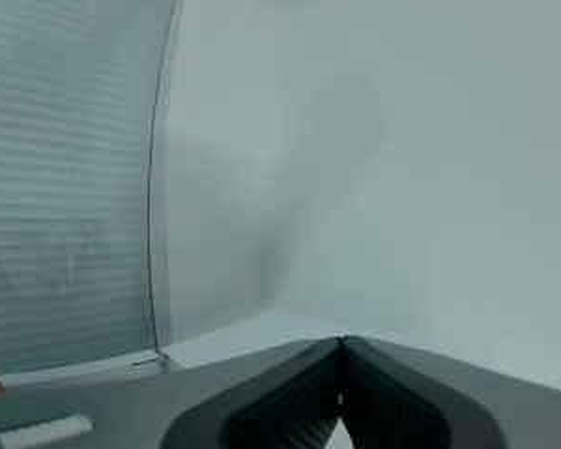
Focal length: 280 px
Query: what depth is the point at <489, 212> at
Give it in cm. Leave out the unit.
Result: 40.6
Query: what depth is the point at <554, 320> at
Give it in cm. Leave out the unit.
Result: 32.7
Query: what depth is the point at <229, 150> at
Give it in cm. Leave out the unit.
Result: 74.5
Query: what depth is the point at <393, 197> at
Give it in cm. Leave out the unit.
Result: 53.2
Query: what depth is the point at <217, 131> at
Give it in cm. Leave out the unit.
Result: 73.0
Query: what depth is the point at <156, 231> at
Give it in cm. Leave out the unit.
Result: 67.4
